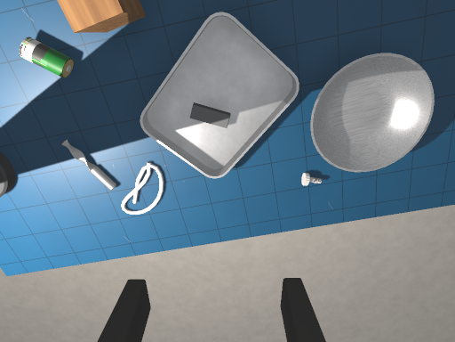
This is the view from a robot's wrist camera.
In the photo, the block at (210, 115) is found to the left of the gripper.
The gap from the gripper tips to the bowl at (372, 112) is around 36.7 centimetres.
Right now, the bolt is 33.6 centimetres from the gripper tips.
